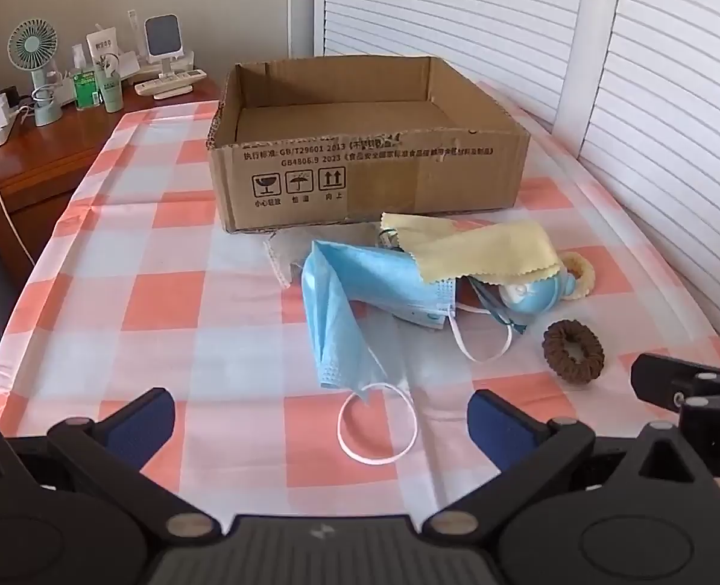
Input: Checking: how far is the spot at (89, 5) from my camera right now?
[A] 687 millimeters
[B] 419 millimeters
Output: A
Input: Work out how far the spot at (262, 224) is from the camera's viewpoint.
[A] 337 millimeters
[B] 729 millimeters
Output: A
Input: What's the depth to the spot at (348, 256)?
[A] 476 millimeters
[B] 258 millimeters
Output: B
